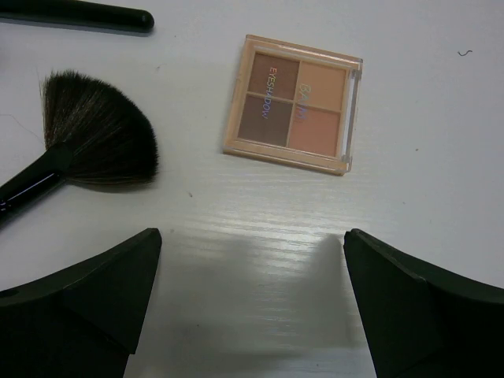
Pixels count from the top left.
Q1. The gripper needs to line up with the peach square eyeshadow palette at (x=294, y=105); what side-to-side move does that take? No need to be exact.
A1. Right by 2 centimeters.

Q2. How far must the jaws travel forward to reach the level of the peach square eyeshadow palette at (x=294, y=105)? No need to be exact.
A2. 7 centimeters.

